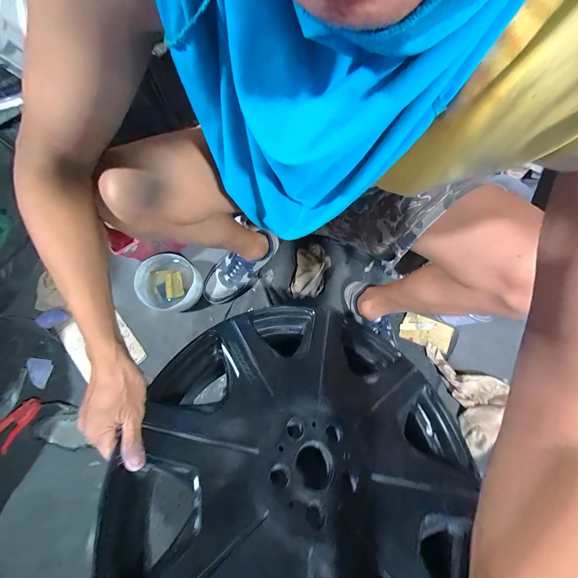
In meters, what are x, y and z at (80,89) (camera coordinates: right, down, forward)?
(-0.180, -0.171, 0.216)

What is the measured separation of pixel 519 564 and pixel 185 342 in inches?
27.49

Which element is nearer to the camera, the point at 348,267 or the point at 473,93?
the point at 473,93

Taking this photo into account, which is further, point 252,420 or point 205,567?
point 252,420

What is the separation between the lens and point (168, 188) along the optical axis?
1.051ft

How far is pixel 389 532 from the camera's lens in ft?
1.163

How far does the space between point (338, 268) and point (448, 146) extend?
59.6 centimetres

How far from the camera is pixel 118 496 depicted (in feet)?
0.971

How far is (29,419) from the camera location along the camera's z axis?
673 mm

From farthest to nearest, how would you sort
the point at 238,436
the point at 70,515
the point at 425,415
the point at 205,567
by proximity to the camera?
the point at 70,515 → the point at 425,415 → the point at 238,436 → the point at 205,567

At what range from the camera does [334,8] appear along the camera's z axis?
0.081m

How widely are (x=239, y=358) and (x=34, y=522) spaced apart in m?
0.720

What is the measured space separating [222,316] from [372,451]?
0.506 meters

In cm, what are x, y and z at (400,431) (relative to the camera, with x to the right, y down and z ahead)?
(19.6, 25.0, 44.0)

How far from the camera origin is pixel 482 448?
25.78 inches

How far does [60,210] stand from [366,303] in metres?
0.598

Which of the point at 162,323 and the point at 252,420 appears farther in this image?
the point at 162,323

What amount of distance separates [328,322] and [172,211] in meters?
0.351

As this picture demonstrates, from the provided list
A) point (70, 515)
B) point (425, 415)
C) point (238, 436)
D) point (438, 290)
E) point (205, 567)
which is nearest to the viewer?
point (205, 567)

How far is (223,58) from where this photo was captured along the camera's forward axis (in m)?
0.171

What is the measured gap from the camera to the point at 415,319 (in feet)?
2.438

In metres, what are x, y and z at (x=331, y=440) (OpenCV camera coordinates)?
(0.070, 0.251, 0.416)

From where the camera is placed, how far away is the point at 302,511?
1.131 feet
